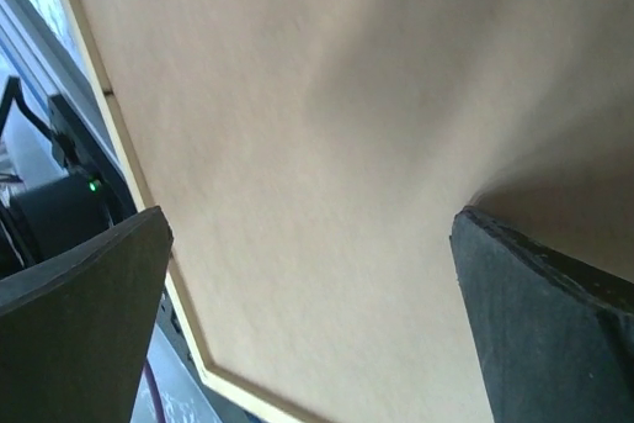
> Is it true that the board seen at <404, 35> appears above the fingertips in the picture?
yes
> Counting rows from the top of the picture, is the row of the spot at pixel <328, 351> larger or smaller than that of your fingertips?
larger
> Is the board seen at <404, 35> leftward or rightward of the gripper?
right
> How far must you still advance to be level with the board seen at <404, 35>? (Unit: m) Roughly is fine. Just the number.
0.04
